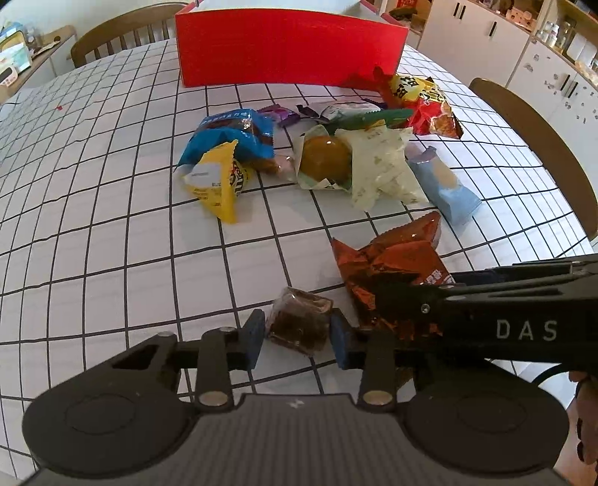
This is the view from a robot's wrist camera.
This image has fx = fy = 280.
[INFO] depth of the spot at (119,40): 59.7 centimetres
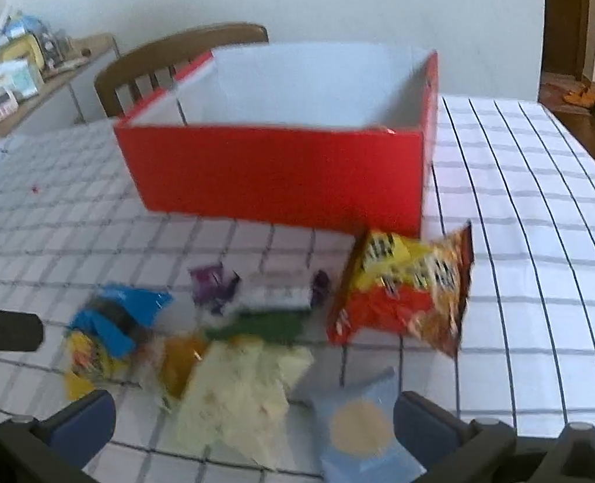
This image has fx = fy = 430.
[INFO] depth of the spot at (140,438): 24.7 centimetres
